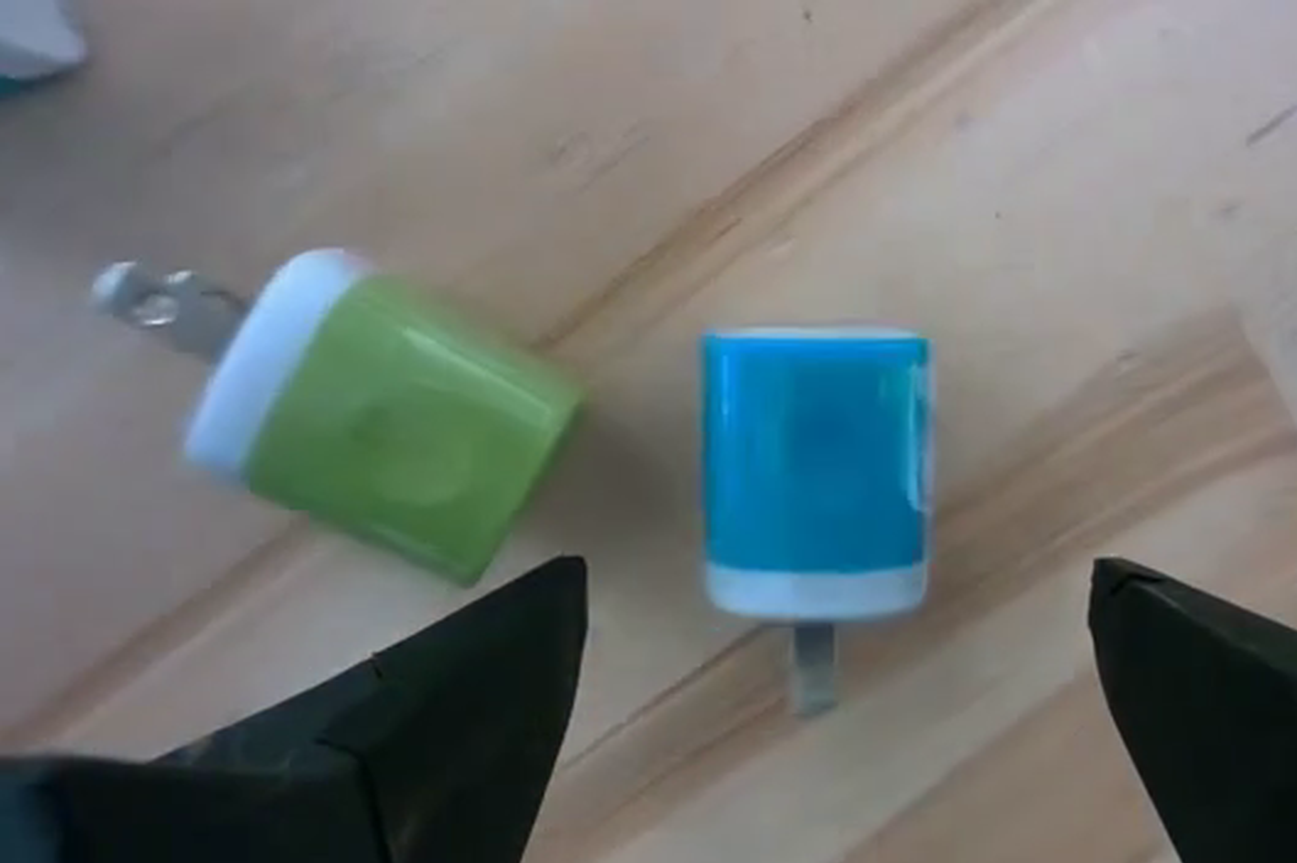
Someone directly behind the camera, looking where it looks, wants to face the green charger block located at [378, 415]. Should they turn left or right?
left
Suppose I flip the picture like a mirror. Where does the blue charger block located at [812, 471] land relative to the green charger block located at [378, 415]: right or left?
left
